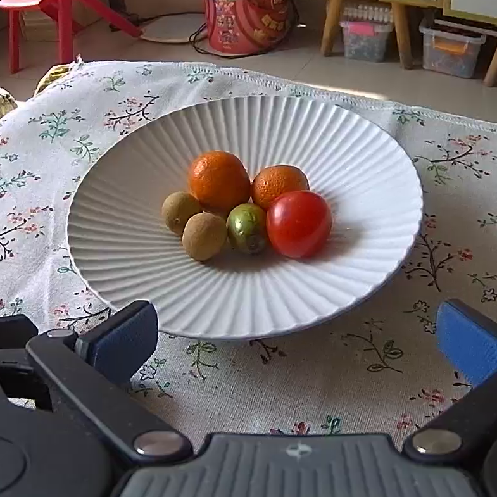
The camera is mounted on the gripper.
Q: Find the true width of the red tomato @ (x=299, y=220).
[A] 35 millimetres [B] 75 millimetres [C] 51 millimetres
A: A
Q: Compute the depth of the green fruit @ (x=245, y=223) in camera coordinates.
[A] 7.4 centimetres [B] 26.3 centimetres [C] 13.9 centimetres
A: B
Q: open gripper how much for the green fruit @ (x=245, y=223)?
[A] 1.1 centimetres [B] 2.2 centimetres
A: B
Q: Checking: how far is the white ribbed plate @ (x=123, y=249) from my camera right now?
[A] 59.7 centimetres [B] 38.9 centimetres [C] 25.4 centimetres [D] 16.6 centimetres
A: C
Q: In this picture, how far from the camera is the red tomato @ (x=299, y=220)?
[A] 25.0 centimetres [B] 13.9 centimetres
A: A
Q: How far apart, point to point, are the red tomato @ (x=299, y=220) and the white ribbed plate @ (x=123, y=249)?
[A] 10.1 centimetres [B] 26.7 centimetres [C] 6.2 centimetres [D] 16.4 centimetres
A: A
